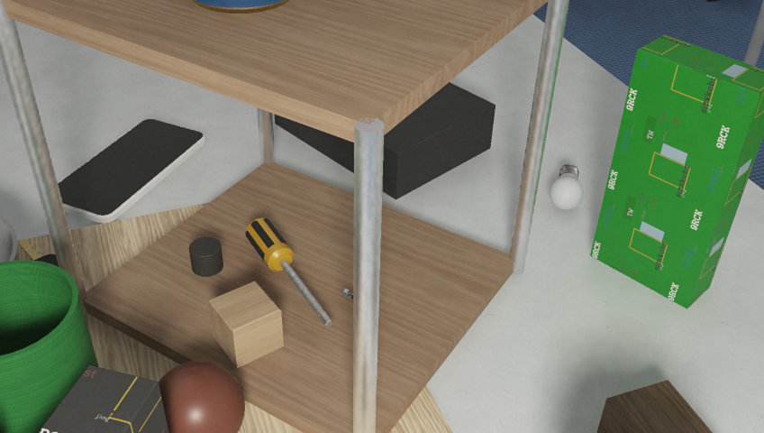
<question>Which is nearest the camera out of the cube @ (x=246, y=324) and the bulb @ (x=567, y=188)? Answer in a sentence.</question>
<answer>The cube is nearer.</answer>
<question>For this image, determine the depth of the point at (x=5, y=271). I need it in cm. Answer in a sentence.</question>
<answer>The depth is 46.8 centimeters.</answer>
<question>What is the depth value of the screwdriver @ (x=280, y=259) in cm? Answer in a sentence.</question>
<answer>I'd say 60.8 centimeters.</answer>
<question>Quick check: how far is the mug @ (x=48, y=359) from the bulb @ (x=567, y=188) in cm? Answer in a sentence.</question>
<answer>I get 43.8 centimeters.</answer>
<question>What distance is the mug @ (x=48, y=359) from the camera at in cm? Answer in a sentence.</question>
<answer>The camera is 42.5 centimeters from the mug @ (x=48, y=359).</answer>
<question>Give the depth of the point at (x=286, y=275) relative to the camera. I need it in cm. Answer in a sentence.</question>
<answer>That's 61.6 centimeters.</answer>
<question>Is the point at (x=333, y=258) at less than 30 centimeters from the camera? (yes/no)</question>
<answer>no</answer>
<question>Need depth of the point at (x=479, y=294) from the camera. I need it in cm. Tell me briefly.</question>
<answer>Somewhere near 60.4 centimeters.</answer>
